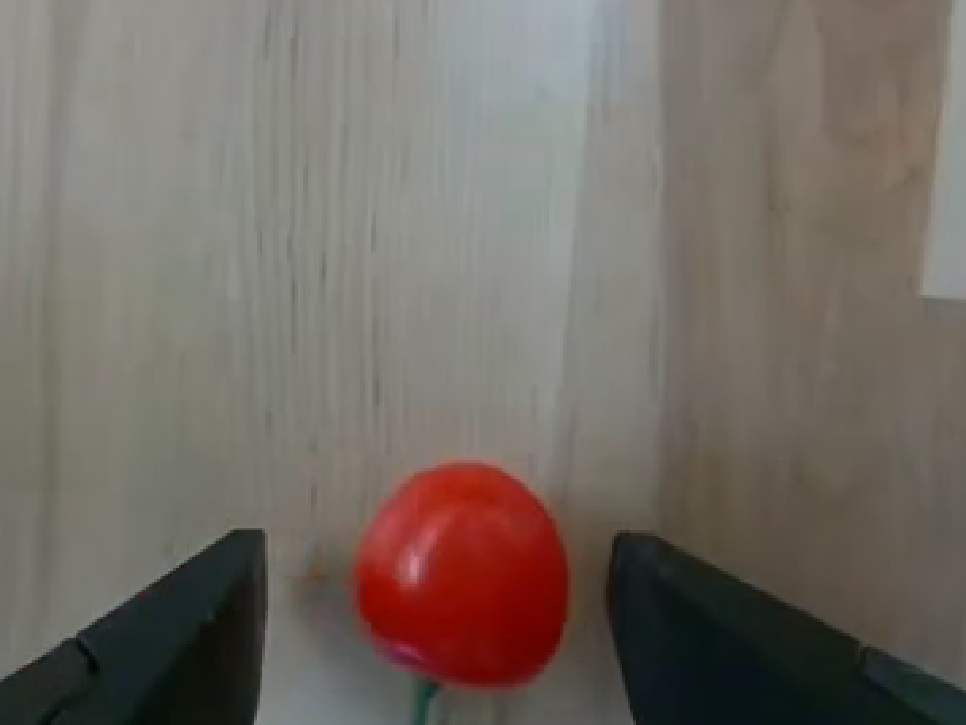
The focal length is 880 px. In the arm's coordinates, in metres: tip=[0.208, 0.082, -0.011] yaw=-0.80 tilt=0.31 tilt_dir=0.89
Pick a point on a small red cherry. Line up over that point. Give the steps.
Small red cherry: pixel (458, 574)
Spot straight below the gripper: (458, 578)
Offset right in the picture ~ -0.001 m
Offset up in the picture ~ 0.004 m
Picture right, in the arm's axes = (cos(yaw), sin(yaw)) = (cos(-0.80), sin(-0.80)) = (0.697, -0.717)
Picture up, in the arm's axes = (-sin(yaw), cos(yaw)) = (0.717, 0.697)
Move = offset right * picture right + offset up * picture up = -0.001 * (0.697, -0.717) + 0.004 * (0.717, 0.697) = (0.002, 0.004) m
New position = tip + move = (0.208, 0.082) + (0.002, 0.004) = (0.210, 0.086) m
Distance to move = sqrt(0.002**2 + 0.004**2) = 0.004 m
Lined up before the move (within 0.02 m)? 0.004 < 0.02, so yes
